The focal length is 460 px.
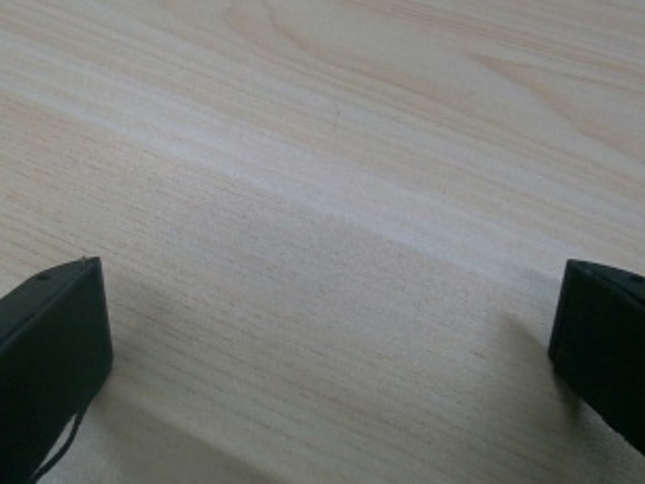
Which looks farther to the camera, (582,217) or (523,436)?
(582,217)

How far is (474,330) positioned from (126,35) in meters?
0.130

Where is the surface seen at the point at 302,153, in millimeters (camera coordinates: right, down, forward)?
(-5, -23, 121)

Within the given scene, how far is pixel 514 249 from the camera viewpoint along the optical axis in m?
0.112

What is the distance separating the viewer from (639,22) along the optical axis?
0.504 ft

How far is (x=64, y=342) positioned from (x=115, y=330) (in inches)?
1.22

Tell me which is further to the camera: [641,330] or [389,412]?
[389,412]

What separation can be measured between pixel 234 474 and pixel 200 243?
0.165ft

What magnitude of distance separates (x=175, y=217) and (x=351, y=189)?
4.4 cm

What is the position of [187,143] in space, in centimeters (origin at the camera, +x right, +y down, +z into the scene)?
(-3.6, -2.6, 12.0)

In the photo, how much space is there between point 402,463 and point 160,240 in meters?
0.071

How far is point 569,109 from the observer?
134mm

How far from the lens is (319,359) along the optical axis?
97 millimetres

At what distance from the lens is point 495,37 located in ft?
0.480

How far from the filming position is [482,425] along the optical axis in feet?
0.306

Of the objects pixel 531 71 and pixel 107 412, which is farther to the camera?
pixel 531 71

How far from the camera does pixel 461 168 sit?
122mm

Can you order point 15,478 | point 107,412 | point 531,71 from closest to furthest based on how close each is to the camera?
point 15,478
point 107,412
point 531,71

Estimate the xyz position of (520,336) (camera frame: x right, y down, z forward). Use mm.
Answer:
(42, 20, 102)

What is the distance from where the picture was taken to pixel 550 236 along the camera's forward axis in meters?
0.114

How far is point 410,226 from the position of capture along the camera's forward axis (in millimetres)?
113

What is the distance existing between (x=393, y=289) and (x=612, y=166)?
70 millimetres

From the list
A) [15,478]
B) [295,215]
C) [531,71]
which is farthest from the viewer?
[531,71]
